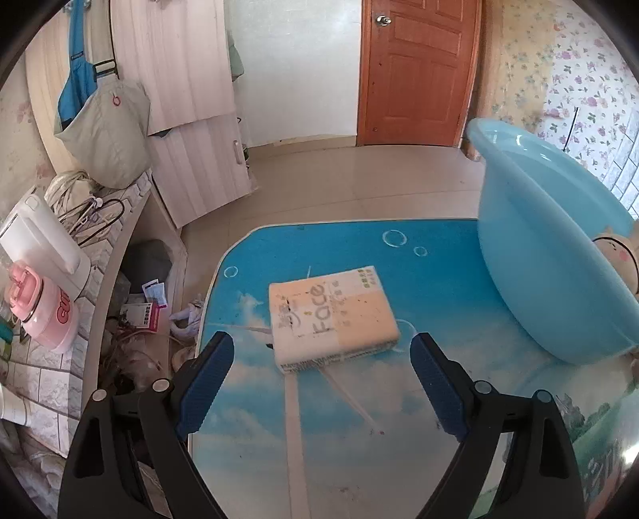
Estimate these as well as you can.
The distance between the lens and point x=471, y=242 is eighteen centimetres.
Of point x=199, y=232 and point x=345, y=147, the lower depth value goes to point x=199, y=232.
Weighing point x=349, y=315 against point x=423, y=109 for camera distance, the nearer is point x=349, y=315.
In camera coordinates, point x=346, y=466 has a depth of nine centimetres.
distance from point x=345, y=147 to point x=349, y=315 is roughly one hundred fifty-eight centimetres
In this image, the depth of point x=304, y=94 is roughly one hundred fourteen centimetres.
